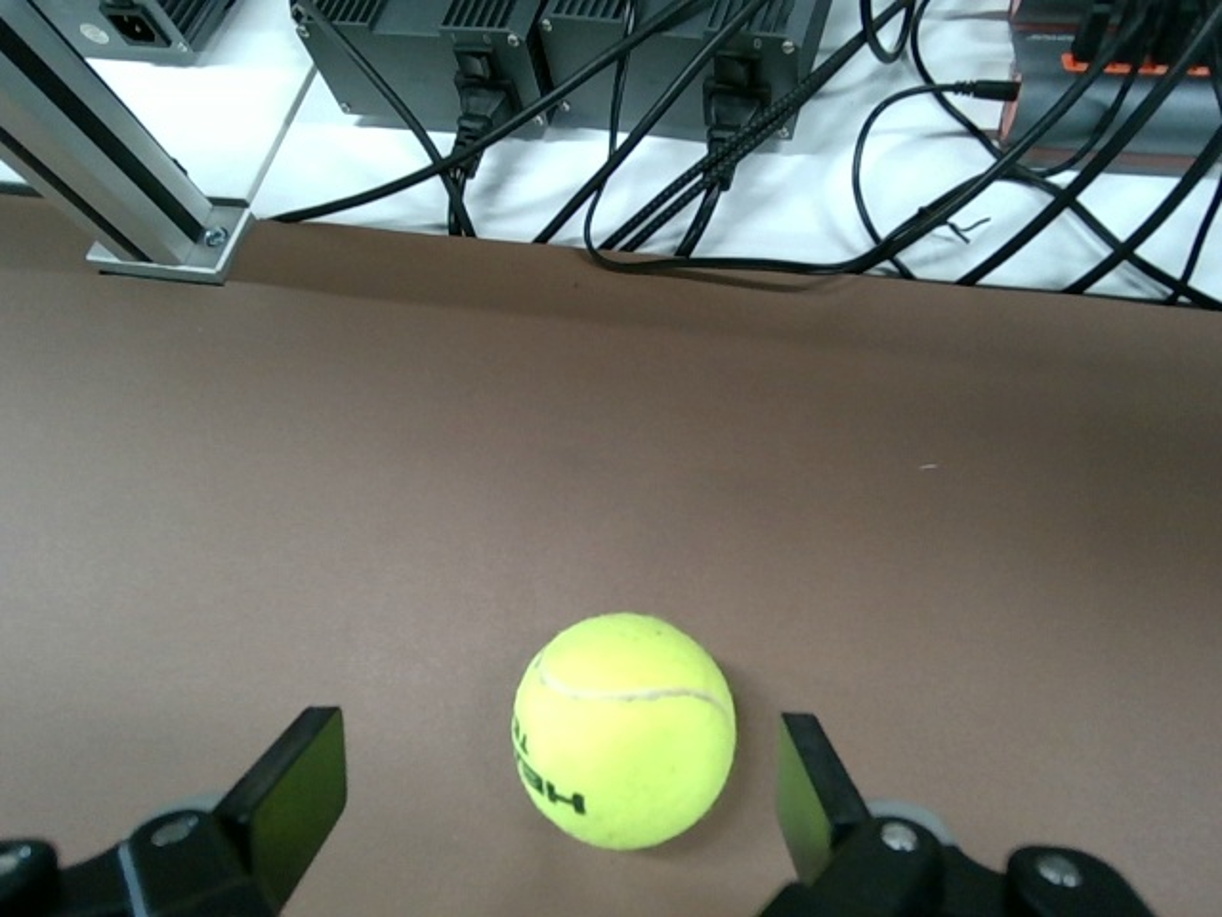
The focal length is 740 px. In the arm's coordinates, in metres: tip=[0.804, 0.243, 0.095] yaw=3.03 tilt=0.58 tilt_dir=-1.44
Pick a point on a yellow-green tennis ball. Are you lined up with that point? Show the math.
Yellow-green tennis ball: at (621, 705)
Spot straight below the gripper: (594, 742)
Error right in the image ~ 0.007 m
Error up in the image ~ 0.009 m
Image right, in the arm's axes = (cos(yaw), sin(yaw)) = (cos(3.03), sin(3.03)) = (-0.994, 0.111)
Image up, in the arm's axes = (-sin(yaw), cos(yaw)) = (-0.111, -0.994)
Move = error right * image right + error up * image up = 0.007 * (-0.994, 0.111) + 0.009 * (-0.111, -0.994) = (-0.008, -0.008) m
New position = tip + move = (0.804, 0.243) + (-0.008, -0.008) = (0.796, 0.235) m
Length of the move = sqrt((-0.008)**2 + (-0.008)**2) = 0.011 m
Lined up (within 0.02 m)? 0.011 < 0.02, so yes
